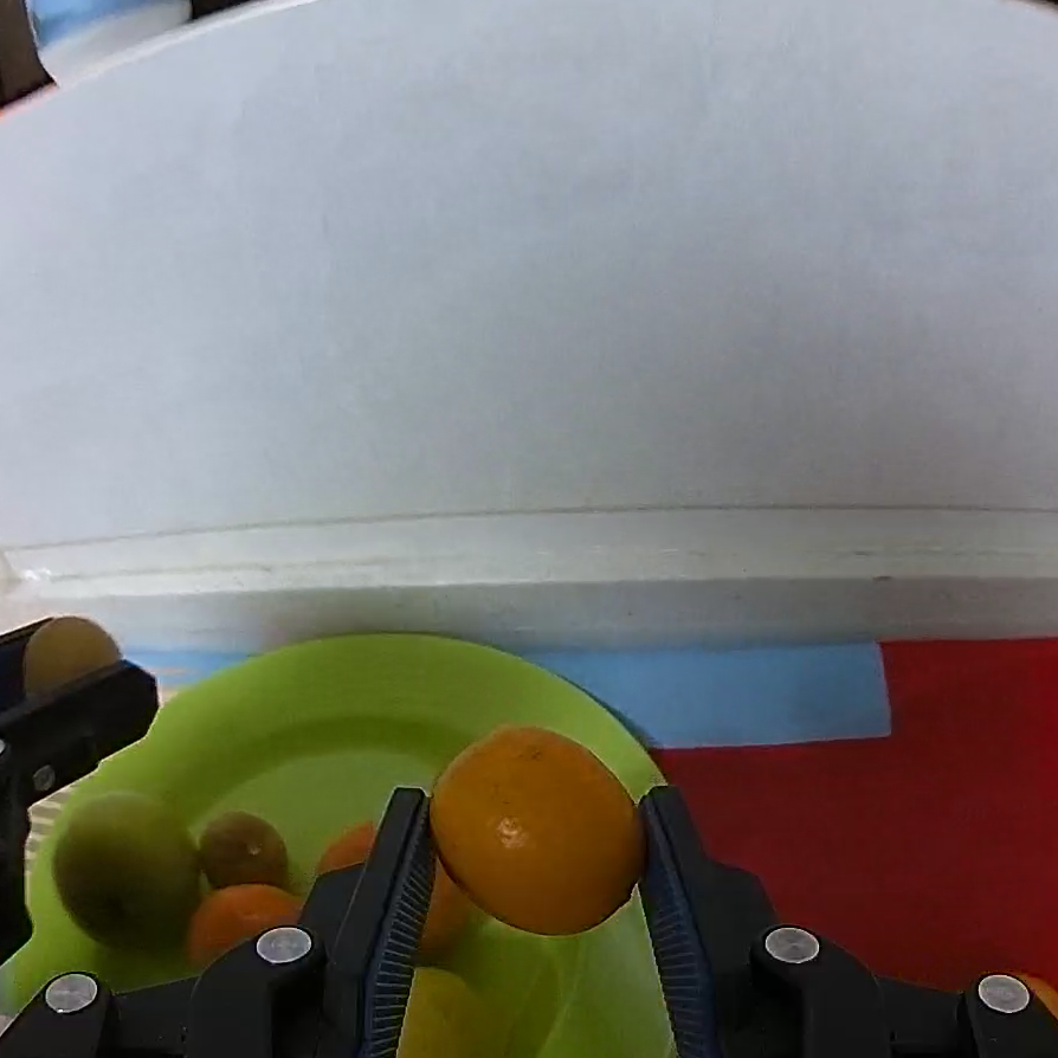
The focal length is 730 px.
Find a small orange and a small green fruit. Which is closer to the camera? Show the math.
Small orange: pixel (540, 834), depth ≈ 9.4 cm
Small green fruit: pixel (126, 878), depth ≈ 17.2 cm
Depths: 9.4 < 17.2
Answer: small orange
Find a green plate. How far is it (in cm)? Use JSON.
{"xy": [310, 734], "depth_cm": 25.1}
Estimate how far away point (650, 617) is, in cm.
25.9
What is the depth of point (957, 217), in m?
0.168
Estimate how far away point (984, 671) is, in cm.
23.2
